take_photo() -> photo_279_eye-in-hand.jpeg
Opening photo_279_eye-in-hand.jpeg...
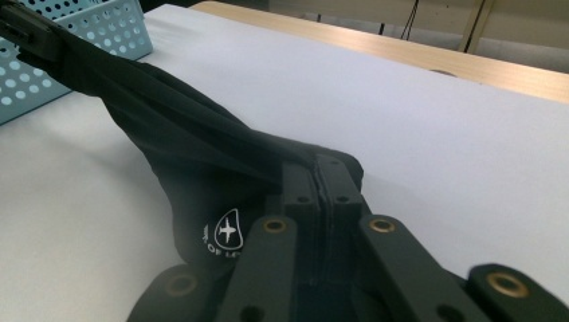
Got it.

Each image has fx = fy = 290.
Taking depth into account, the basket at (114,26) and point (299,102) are 10.9 in apart.
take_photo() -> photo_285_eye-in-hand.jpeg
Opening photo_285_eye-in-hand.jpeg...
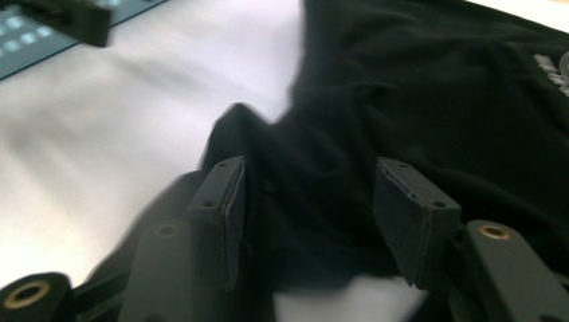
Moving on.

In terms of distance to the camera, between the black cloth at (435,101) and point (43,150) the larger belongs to point (43,150).
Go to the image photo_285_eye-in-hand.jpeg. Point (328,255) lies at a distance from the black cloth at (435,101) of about 5.0 in.
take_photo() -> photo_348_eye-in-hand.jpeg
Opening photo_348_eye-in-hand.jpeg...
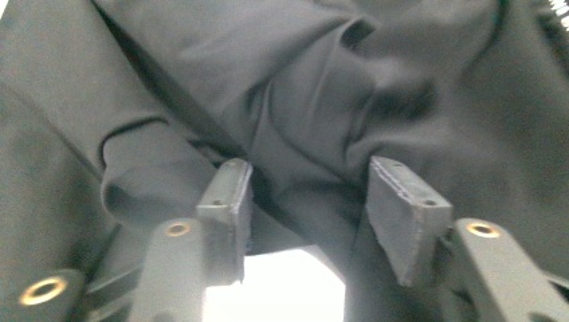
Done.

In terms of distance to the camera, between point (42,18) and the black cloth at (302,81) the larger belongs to point (42,18).
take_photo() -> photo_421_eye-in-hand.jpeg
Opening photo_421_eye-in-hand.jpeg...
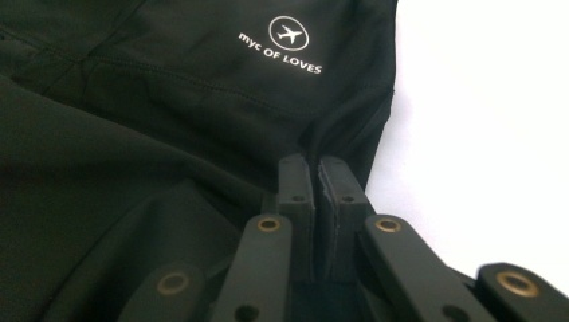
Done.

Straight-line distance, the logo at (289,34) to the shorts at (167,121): 3.4 in.
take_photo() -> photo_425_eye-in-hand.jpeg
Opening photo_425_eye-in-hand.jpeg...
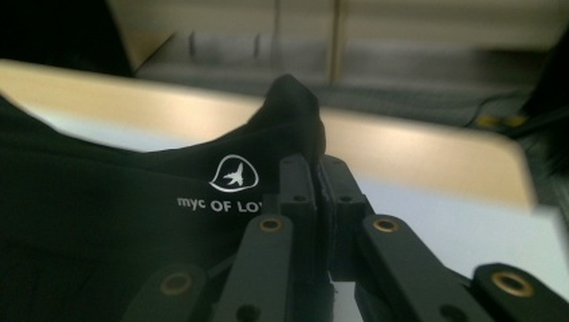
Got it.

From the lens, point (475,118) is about 48.9 in away.
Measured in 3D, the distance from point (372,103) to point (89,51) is 49.1 in.
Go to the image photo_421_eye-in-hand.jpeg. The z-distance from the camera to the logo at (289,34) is 6.8 in.
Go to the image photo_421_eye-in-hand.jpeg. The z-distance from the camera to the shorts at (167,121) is 5.9 in.
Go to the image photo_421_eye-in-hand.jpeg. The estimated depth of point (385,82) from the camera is 5.6 in.
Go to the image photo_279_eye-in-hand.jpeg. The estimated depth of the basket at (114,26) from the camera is 15.2 in.
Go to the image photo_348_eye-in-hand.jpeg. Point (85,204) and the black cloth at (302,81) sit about 4.7 in from each other.
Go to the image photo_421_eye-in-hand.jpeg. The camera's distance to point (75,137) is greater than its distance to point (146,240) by 1.0 in.
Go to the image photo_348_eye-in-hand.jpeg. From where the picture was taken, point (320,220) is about 4.4 in away.
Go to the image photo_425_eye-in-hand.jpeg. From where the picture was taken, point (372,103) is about 53.8 in away.
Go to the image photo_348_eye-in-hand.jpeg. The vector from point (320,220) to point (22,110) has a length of 5.9 in.
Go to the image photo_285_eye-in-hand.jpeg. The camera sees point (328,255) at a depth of 5.5 in.
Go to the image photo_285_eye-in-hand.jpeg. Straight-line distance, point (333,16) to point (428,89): 4.5 in.
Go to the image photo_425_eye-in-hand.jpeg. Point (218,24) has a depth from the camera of 56.5 in.
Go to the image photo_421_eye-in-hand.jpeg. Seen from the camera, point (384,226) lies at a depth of 2.7 in.
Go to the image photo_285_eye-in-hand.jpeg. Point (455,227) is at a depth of 2.8 in.
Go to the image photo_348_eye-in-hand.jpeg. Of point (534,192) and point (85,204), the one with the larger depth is point (85,204).
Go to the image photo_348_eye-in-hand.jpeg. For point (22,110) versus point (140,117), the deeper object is point (22,110).
